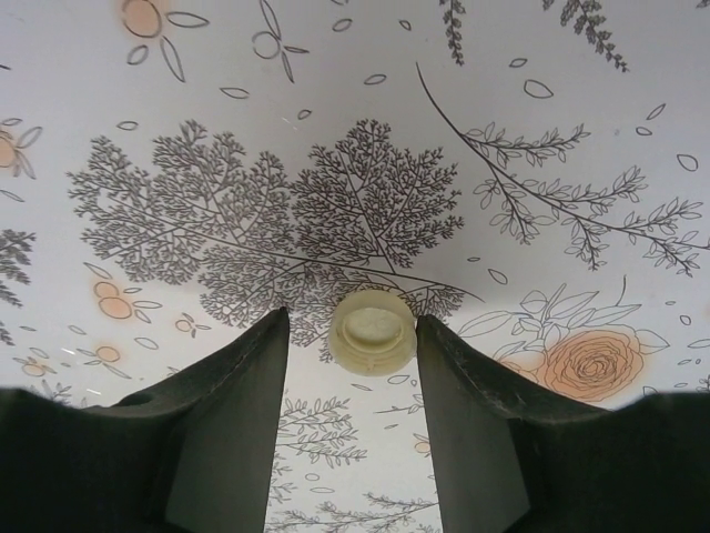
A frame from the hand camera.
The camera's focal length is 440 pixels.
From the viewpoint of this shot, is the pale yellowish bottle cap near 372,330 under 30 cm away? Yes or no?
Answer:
yes
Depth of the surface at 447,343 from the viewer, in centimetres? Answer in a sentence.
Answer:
The distance between the lens and the surface at 447,343 is 11.0 cm.
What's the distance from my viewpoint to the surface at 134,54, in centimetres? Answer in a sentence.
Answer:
The distance between the lens and the surface at 134,54 is 11.4 cm.
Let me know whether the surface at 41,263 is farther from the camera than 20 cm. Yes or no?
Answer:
no
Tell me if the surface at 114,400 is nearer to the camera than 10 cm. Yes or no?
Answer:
no
